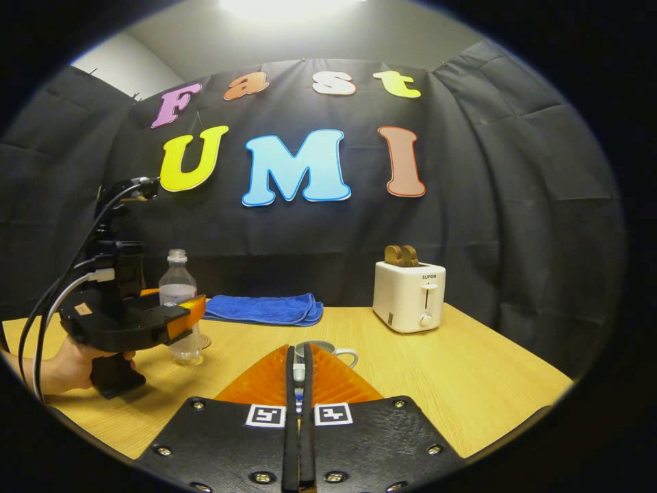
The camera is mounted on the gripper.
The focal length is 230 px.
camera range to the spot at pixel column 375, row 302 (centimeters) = 60.1
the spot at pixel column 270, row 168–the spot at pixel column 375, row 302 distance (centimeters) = 58.4
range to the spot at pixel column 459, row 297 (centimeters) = 65.7
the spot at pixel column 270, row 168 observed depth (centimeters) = 67.6
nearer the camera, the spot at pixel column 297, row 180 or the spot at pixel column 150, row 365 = spot at pixel column 150, row 365
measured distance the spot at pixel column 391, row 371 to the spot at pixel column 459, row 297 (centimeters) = 51.1
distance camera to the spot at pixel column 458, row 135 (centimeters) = 68.0
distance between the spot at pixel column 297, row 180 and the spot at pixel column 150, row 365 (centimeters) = 68.3
